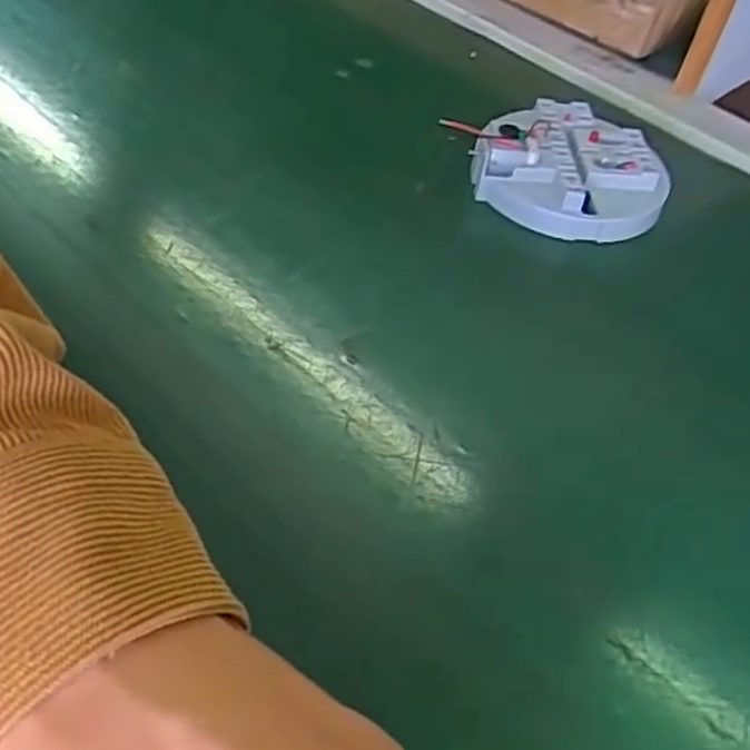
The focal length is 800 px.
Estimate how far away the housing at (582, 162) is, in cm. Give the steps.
Edge pixels: (470, 175), (670, 176)
Actual span ≈ 10.8 cm
Apparent span = sqrt((670 - 470)^2 + (176 - 175)^2) = 200 px
Distance from the camera = focal length * actual span / apparent span = 800 * 10.8 / 200 = 43.2 cm
